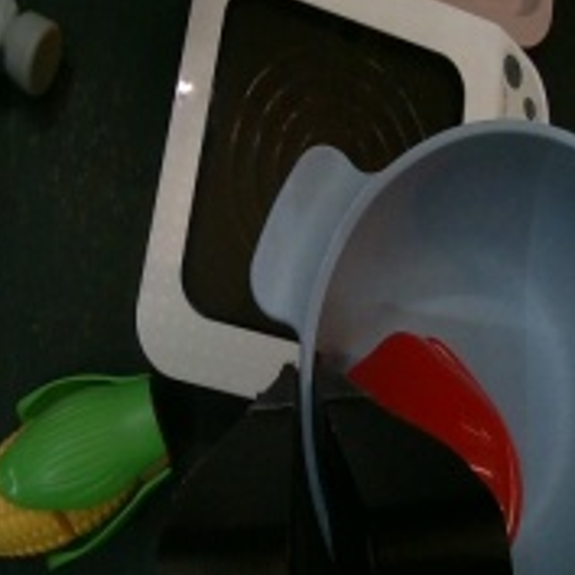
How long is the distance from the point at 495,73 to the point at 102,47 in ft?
0.58

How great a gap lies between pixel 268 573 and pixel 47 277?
184 mm

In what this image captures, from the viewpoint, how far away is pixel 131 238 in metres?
0.23

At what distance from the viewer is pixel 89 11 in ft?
0.78

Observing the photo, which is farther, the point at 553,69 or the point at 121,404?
the point at 553,69

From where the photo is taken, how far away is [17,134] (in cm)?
22.5

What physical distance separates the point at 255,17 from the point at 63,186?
100 millimetres

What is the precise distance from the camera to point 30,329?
8.50 inches

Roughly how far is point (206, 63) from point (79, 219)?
0.08m

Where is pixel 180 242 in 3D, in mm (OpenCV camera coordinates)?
(-41, -13, 197)

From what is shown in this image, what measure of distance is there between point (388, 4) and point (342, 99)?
0.04 metres

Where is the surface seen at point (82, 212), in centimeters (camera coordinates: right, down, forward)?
(-9.0, -2.5, 22.6)

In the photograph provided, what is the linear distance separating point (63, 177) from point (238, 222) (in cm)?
8.4

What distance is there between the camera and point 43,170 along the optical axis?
0.23 m

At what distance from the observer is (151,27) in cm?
24.2

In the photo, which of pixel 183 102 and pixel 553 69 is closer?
pixel 183 102

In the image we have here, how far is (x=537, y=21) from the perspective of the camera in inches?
10.72

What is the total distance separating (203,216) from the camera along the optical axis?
0.663 feet

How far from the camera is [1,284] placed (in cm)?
21.6

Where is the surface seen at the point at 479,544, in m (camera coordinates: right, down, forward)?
(0.027, 0.027, 0.071)
